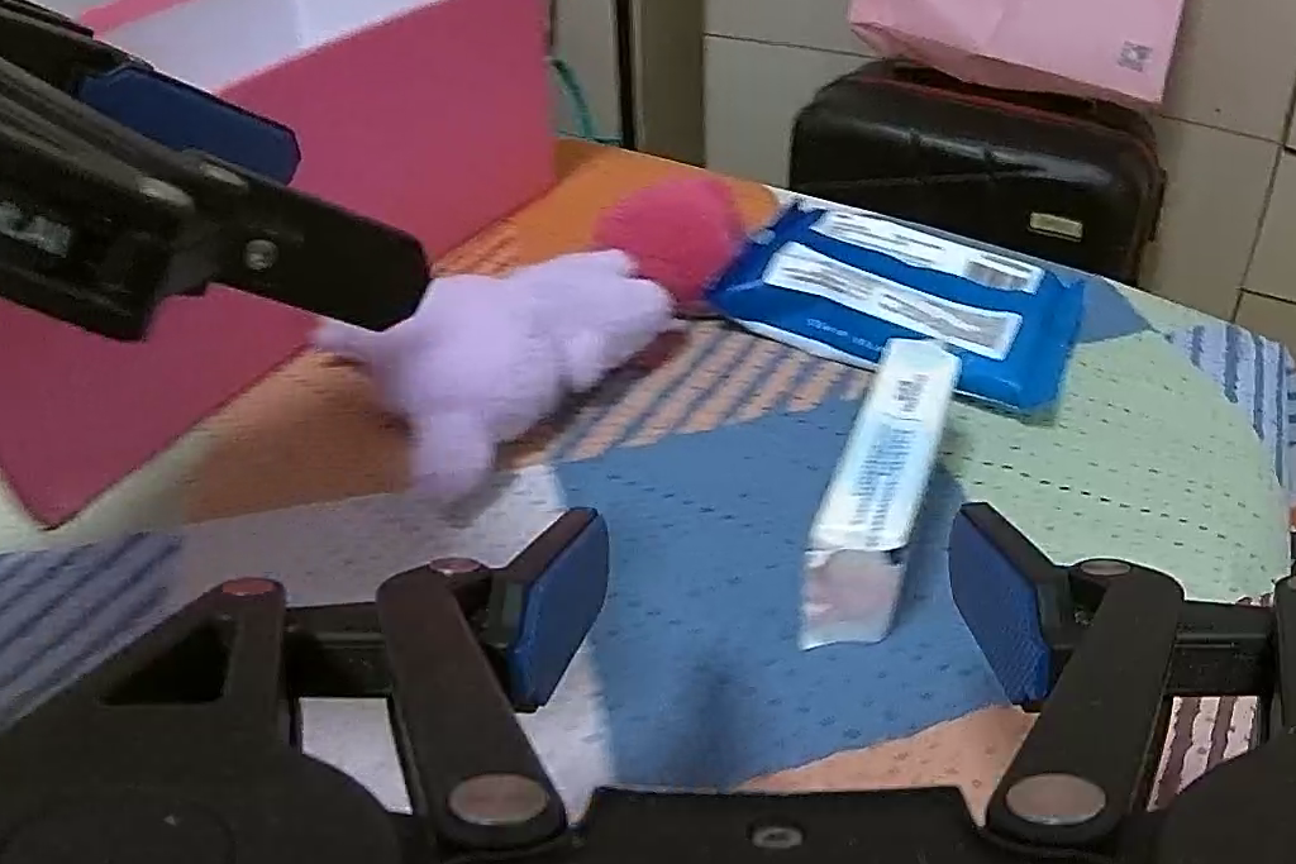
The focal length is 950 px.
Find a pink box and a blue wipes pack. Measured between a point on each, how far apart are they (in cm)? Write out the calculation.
Pink box: at (406, 75), depth ~ 33.4 cm
Blue wipes pack: at (842, 286), depth ~ 33.6 cm
Difference in the image plane ~ 18.4 cm
Depth difference = 33.6 - 33.4 = 0.2 cm
Distance = sqrt(difference in the image plane**2 + depth difference**2) = sqrt(18.4**2 + 0.2**2) = 18.4 cm
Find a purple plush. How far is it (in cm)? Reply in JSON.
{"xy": [490, 354], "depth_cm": 27.4}
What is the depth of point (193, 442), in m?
0.283
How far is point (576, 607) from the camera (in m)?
0.114
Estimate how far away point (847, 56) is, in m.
1.087
